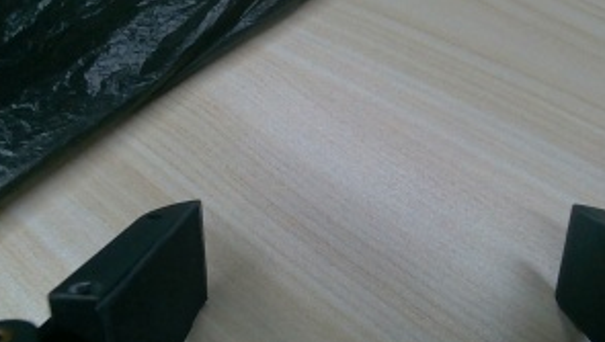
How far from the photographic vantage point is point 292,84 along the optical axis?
0.501ft

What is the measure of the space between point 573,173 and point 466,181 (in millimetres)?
33

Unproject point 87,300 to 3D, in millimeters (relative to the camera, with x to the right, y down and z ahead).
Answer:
(-28, 17, 61)

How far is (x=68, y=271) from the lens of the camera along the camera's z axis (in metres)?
0.125

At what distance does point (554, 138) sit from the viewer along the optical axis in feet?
0.440

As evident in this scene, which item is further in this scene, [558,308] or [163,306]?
[558,308]

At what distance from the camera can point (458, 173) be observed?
13.1cm

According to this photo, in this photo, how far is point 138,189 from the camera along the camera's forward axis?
0.136 m

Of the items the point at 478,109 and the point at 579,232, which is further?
the point at 478,109

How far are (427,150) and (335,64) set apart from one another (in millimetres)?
45

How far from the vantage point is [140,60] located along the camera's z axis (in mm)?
154

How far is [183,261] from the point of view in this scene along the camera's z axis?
8.4 centimetres

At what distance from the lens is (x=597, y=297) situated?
0.077 metres

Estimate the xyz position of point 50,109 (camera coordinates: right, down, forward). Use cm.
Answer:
(-7.8, -1.9, 14.5)

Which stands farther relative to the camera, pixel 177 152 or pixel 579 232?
pixel 177 152

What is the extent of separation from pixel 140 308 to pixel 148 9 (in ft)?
0.413

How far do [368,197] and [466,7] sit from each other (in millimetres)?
89

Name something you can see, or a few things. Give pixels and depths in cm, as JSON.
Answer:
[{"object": "bag", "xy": [78, 48], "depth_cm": 15.7}]
